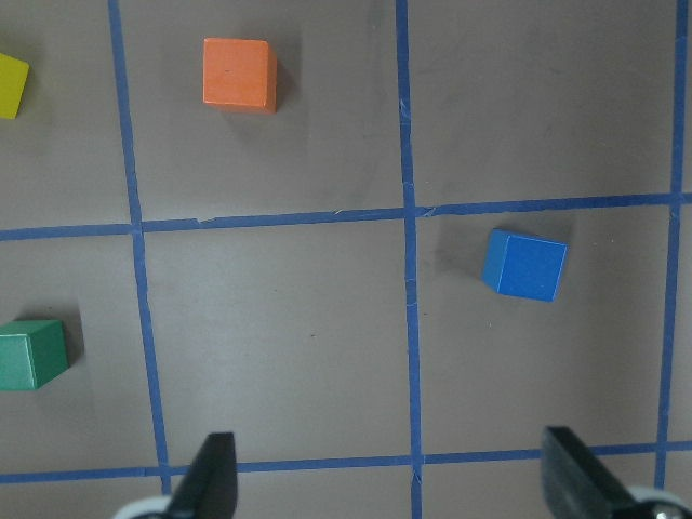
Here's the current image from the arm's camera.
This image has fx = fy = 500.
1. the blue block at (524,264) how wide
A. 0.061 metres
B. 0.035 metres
A.
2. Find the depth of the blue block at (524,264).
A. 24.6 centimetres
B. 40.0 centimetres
B.
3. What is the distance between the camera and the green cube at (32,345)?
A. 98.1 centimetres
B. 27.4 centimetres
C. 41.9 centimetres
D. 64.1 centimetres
C.
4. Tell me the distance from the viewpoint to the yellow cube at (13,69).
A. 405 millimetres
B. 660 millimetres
A.
